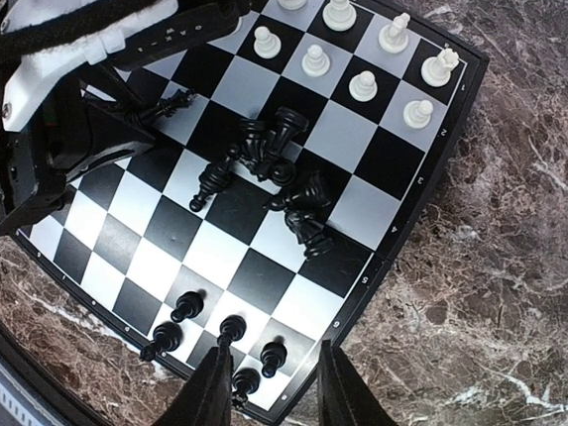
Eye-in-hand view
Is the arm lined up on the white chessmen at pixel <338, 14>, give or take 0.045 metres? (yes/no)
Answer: No.
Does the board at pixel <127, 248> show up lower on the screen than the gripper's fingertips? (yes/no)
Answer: No.
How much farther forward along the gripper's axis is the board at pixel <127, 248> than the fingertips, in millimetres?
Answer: About 108 millimetres along the axis.
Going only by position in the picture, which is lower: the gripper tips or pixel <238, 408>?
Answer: Pixel <238, 408> is lower in the picture.
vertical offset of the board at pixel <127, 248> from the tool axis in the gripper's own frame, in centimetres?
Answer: In the gripper's own frame, the vertical correction needed to align with the board at pixel <127, 248> is 3.7 centimetres down.
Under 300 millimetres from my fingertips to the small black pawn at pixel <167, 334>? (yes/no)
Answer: Yes.
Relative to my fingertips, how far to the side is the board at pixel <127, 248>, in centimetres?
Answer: That's 9.6 centimetres to the left.
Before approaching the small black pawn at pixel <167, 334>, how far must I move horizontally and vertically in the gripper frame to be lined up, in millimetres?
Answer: Move the gripper 68 millimetres to the left and 81 millimetres down.
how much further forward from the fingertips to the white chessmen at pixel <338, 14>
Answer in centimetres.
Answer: About 13.8 centimetres along the axis.
